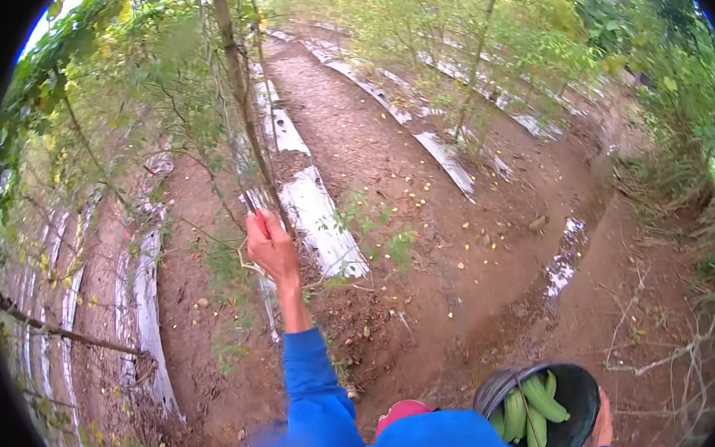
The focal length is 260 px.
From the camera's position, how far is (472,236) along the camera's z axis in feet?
5.019

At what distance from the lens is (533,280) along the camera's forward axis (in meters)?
1.417

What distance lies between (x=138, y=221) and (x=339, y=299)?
6.739 feet

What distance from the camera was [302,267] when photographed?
140.8 centimetres

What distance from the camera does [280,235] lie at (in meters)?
0.393

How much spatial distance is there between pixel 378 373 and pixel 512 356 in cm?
80.6

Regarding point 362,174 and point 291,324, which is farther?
point 362,174

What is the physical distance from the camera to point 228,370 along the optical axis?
45.92 inches

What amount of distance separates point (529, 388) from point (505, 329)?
971 mm

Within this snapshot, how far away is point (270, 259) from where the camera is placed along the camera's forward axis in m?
0.397

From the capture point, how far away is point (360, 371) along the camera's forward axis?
1092mm

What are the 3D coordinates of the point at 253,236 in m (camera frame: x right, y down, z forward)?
(-0.169, 0.020, 0.393)

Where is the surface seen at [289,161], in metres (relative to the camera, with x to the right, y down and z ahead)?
(-0.543, -0.488, 1.936)

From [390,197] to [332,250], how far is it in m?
0.637

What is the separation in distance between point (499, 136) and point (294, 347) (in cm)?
265.7

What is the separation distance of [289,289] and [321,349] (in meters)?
0.119

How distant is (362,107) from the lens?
8.521 ft

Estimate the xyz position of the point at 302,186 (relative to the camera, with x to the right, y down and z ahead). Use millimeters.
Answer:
(-395, -262, 1790)

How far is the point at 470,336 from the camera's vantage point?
126.2cm
